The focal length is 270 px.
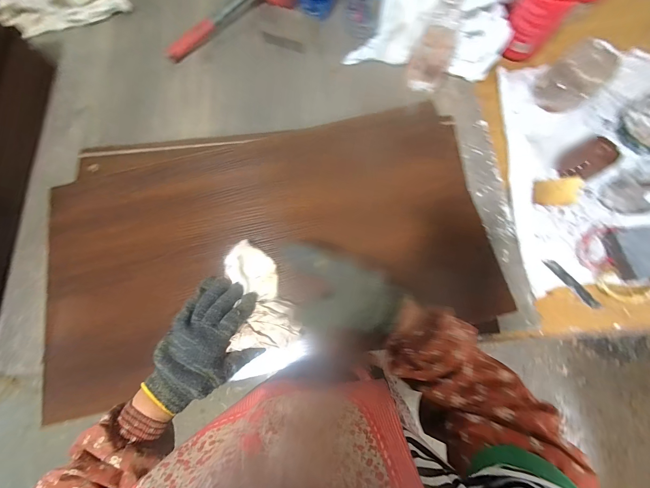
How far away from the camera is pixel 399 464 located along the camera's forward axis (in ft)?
0.704

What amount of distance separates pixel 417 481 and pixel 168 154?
1.811 ft

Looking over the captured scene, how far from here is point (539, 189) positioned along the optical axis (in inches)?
18.21

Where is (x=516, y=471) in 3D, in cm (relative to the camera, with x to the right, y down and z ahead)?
(15.3, 18.2, 21.8)

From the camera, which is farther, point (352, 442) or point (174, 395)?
point (174, 395)

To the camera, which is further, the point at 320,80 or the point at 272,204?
the point at 320,80

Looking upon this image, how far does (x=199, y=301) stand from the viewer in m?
0.377

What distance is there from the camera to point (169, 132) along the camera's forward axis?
1.706 feet

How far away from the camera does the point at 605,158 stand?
44.0cm

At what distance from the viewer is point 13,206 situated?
48.3 centimetres

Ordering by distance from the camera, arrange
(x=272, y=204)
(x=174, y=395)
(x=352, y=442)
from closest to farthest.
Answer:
(x=352, y=442)
(x=174, y=395)
(x=272, y=204)

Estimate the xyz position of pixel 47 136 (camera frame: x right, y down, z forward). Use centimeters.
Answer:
(-54.3, -21.1, 53.4)

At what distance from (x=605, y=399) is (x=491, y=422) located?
1387mm

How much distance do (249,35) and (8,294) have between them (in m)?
0.638

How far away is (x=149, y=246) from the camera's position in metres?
0.451

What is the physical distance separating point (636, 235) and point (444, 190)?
0.293 m

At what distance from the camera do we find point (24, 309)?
0.477 m

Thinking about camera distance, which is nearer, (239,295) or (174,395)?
(174,395)

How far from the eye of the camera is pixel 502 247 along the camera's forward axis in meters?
0.438

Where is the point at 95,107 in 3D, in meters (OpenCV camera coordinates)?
(-0.443, -0.263, 0.526)

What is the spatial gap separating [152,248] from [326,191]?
30.3 centimetres

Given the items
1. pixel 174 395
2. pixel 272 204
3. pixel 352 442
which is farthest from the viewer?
pixel 272 204

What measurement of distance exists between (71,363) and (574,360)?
164.5cm
